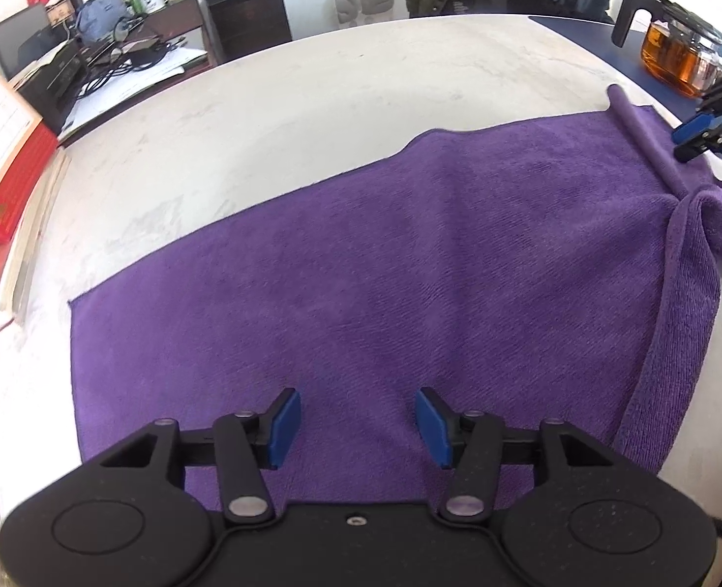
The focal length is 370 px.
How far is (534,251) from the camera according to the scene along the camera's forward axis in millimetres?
198

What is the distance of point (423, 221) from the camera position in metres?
0.21

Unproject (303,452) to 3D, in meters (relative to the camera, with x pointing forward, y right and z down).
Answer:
(0.155, -0.026, 0.073)

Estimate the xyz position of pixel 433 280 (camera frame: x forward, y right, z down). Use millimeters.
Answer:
(194, 39, -7)

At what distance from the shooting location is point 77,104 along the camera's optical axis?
1.559ft

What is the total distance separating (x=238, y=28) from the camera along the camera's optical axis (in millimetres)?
1170

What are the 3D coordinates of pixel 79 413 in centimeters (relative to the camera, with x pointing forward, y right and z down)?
(17.1, -17.7, 7.3)

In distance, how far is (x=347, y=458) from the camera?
152 millimetres

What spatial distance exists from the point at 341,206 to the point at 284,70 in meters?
0.24

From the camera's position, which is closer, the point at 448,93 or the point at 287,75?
the point at 448,93

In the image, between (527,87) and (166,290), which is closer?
(166,290)

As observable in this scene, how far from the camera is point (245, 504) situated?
5.8cm

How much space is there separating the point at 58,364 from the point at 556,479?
287mm

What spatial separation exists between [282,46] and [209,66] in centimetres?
15.6

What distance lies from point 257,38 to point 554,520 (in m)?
1.72

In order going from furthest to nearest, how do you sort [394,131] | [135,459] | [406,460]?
1. [394,131]
2. [406,460]
3. [135,459]

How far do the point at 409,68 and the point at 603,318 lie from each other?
303 millimetres

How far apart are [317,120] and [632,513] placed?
31.7 cm

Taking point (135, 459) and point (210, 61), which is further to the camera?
point (210, 61)

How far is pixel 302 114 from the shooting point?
29.4 cm

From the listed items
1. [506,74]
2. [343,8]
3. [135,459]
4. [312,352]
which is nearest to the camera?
[135,459]

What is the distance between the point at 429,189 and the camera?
22.9 cm

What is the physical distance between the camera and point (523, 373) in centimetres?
16.3
